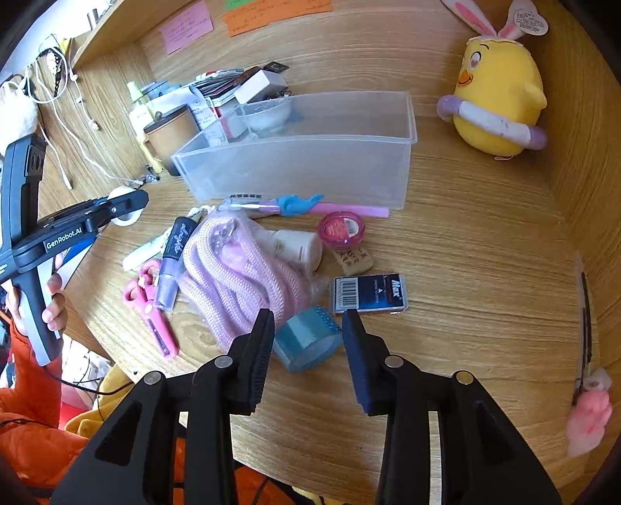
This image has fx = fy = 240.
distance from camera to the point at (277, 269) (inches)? ~6.1 inches
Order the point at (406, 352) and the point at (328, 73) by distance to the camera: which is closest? the point at (406, 352)
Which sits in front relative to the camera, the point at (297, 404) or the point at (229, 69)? the point at (297, 404)
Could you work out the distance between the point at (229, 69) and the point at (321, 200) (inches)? ~15.9 inches
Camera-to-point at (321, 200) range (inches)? ~9.1 inches
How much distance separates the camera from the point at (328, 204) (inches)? ~7.8 inches
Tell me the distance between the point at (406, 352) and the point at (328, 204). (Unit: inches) ~5.1 inches
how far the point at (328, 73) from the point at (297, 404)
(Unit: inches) ~18.5 inches
